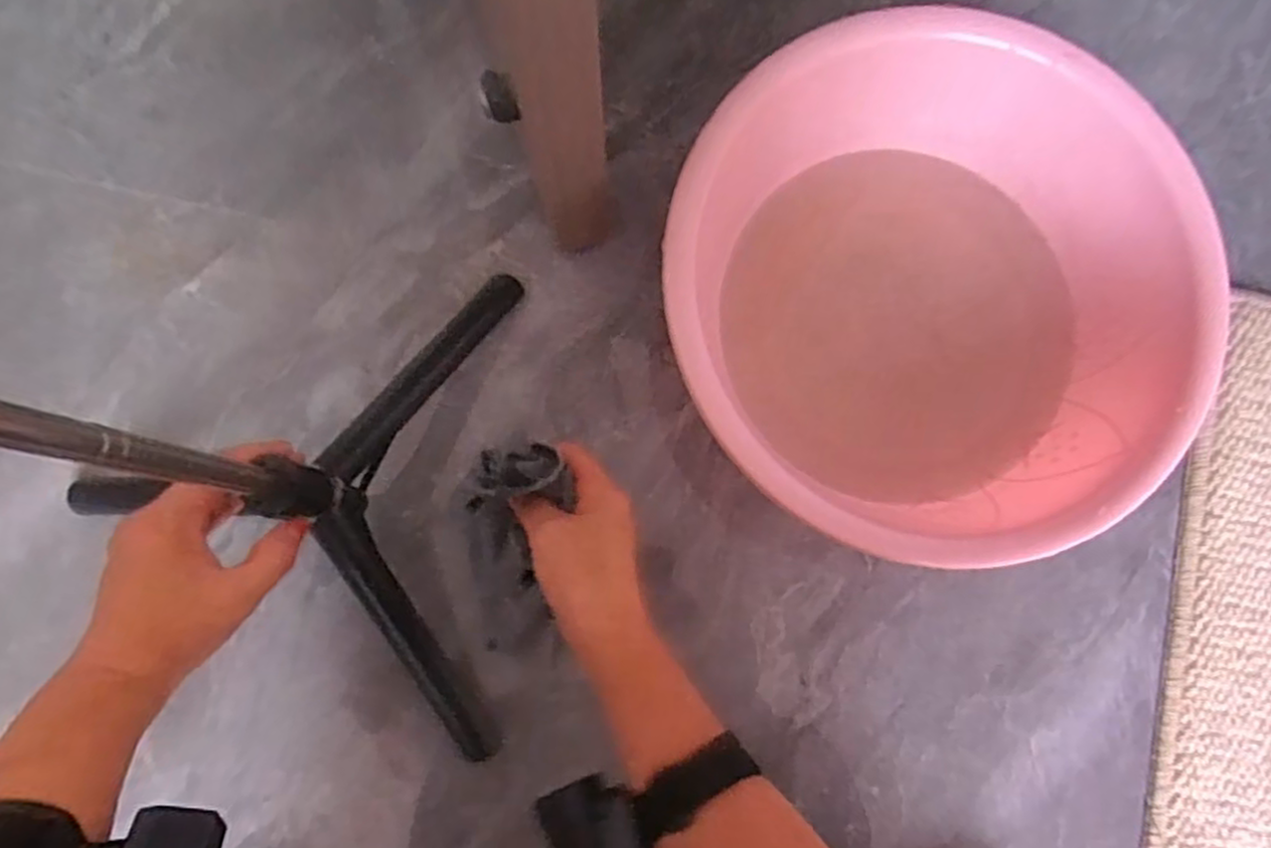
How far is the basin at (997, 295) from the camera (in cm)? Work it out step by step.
Opposite edges: (662, 288), (1228, 288)
True size ~ 40.7 cm
Apparent size = 1228 - 662 = 566 px
Focal length ~ 710 px
Distance = focal length * true size / apparent size = 710 * 40.7 / 566 = 51.1 cm
